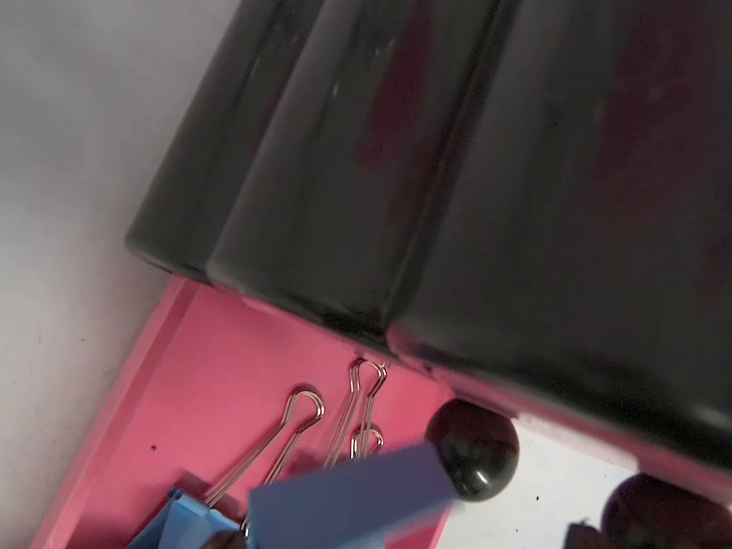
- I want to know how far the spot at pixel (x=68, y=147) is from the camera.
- Around 14.4 cm
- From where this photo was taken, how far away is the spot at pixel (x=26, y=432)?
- Around 14.6 cm
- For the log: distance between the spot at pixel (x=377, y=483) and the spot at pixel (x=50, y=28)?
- Around 15.2 cm
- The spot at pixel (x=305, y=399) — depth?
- Around 20.4 cm
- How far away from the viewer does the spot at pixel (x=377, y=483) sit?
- Around 12.1 cm
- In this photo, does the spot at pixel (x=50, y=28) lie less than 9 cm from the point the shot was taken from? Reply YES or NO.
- NO
